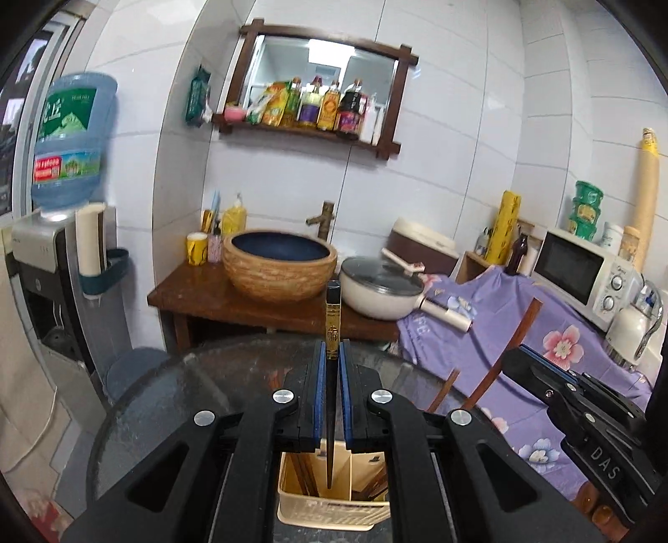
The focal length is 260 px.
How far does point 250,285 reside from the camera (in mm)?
709

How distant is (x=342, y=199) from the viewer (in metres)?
1.043

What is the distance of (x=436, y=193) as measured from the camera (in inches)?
42.03

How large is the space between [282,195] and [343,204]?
26.1cm

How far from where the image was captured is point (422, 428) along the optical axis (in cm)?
6.2

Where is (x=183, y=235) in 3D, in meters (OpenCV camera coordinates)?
(-0.574, -0.173, 0.855)

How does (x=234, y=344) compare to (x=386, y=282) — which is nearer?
(x=234, y=344)

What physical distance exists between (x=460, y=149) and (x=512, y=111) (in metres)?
0.475

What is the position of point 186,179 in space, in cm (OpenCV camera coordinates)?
(-53.2, -36.6, 76.7)

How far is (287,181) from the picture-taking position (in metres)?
0.989

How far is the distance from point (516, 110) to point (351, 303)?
1.372m

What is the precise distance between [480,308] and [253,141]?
1.104 metres

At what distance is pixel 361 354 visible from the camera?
2.068 ft

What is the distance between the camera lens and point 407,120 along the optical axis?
0.921m

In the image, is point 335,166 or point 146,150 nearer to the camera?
point 146,150

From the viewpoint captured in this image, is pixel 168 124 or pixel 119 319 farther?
pixel 119 319

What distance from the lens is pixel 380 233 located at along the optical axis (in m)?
1.120
